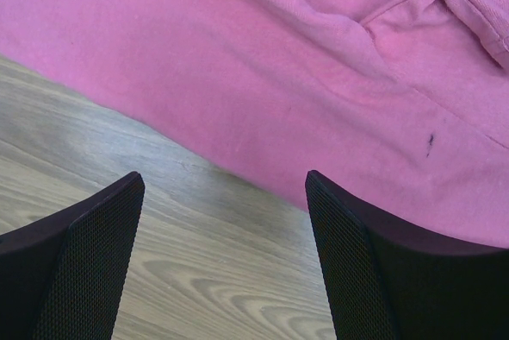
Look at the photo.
Question: Along the direction of approach, how far does the pink cloth at (217, 29) lie ahead of the tips?
Answer: 9.3 cm

Question: is it lined up with the pink cloth at (217, 29) within 3 cm or not
Answer: yes

